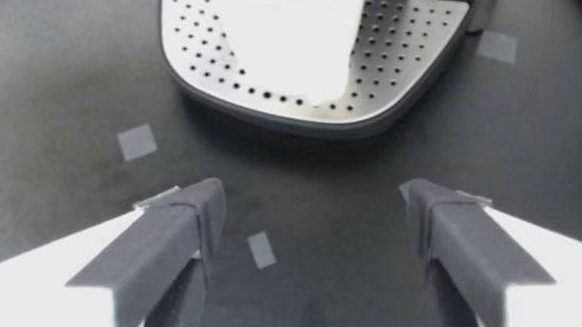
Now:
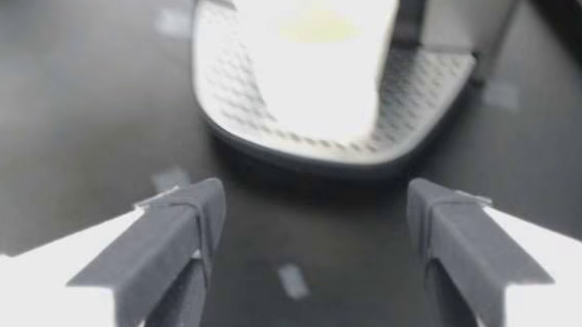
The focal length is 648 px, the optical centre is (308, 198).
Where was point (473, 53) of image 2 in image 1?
[468, 0]
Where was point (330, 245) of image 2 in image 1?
[305, 211]
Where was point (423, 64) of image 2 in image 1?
[410, 12]
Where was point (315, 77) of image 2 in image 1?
[284, 31]
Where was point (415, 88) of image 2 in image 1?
[401, 40]
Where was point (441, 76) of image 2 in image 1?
[431, 26]
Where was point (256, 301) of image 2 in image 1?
[224, 271]
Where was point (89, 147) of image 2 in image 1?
[49, 101]
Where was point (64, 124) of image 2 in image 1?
[22, 75]
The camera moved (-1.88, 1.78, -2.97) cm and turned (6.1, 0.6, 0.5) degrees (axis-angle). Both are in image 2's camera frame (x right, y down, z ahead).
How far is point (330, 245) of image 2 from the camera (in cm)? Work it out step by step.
Match in image 1: (305, 211)
Lens distortion: small
Corrected for the turn = (305, 211) rotated by (-6.1, -0.6, -0.5) degrees = (299, 280)
Parallax in y = 280 − 245 = 35 px
Pixels from centre = 280 − 198 = 82 px
Depth = (focal length × move down − pixels from centre × move ahead) ÷ parallax = (648 × 1.78 − 82 × (-2.97)) ÷ 35 = (1153.44 − (-243.54)) ÷ 35 = 1396.98 ÷ 35 = 39.9 cm
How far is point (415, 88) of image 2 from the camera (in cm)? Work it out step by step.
Match in image 1: (401, 40)
Lens distortion: small
Corrected for the turn = (401, 40) rotated by (-6.1, -0.6, -0.5) degrees = (391, 111)
Parallax in x = 391 − 415 = -24 px
Pixels from centre = 391 − 308 = 83 px
Depth = (focal length × move right − pixels from centre × move ahead) ÷ parallax = (648 × (-1.88) − 83 × (-2.97)) ÷ (-24) = (-1218.24 − (-246.51)) ÷ (-24) = -971.73 ÷ (-24) = 40.5 cm
